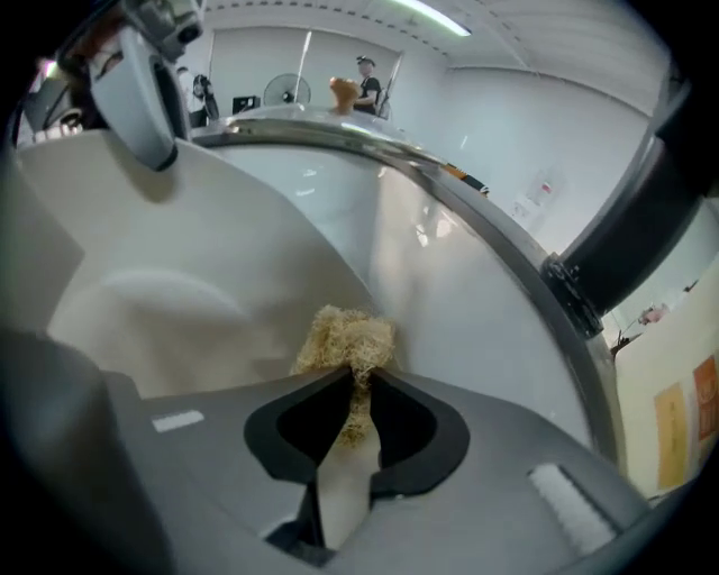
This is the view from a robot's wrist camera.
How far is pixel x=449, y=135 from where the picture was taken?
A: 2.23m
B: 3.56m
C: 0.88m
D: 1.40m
A
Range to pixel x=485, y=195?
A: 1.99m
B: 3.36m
A
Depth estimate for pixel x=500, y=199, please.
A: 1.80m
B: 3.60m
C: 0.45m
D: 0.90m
A
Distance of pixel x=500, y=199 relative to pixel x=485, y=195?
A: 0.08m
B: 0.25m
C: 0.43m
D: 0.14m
B
